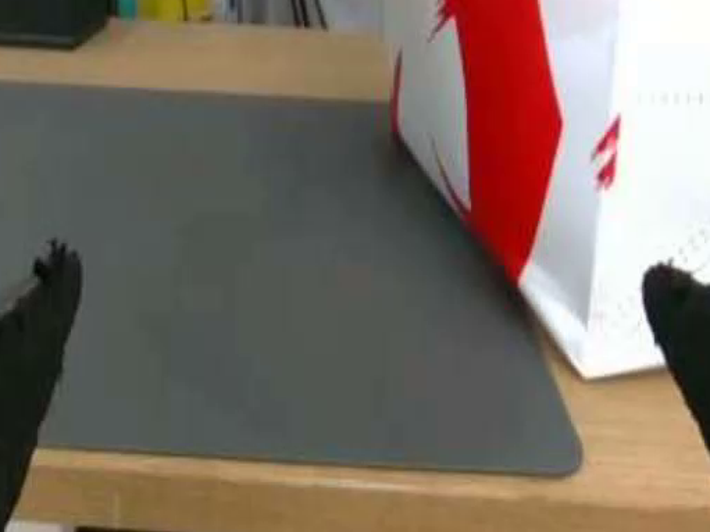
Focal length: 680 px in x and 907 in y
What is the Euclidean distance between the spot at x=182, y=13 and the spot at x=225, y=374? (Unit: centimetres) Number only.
88.2
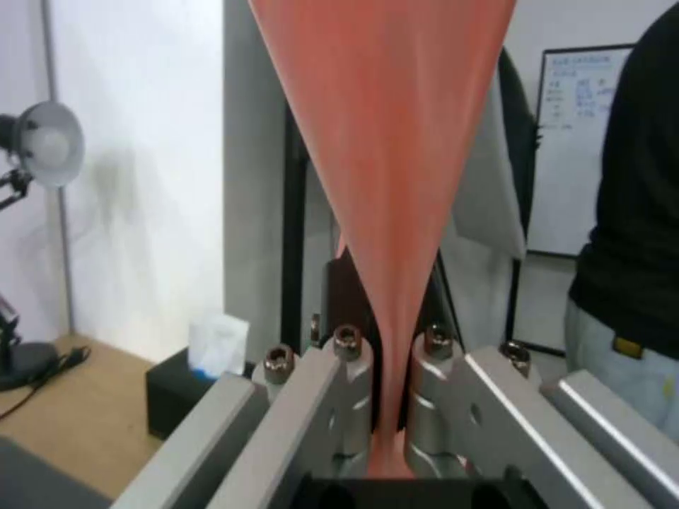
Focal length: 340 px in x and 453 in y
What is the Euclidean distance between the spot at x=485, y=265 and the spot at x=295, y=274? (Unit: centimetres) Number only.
217.4
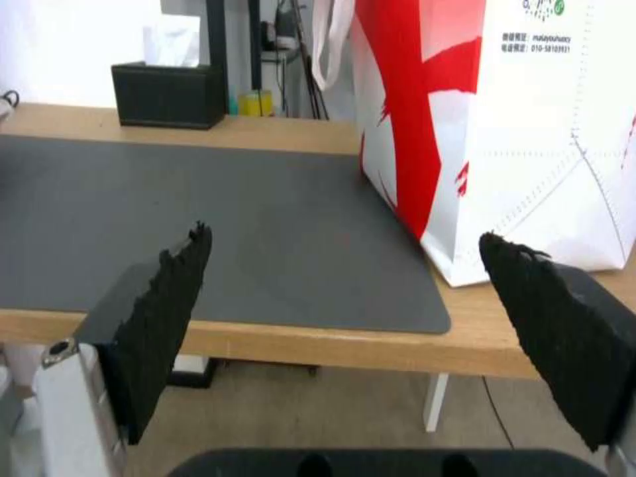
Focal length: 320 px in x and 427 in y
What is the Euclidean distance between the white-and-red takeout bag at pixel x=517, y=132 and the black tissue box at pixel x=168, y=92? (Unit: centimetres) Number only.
66.9
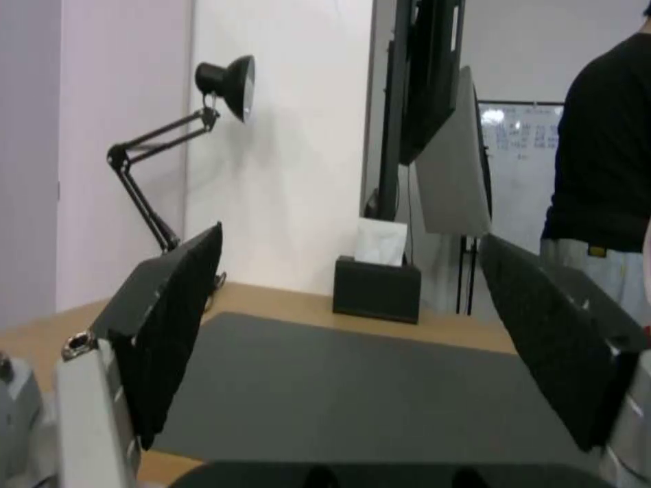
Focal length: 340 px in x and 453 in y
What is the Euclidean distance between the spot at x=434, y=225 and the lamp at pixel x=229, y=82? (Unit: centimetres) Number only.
169.2
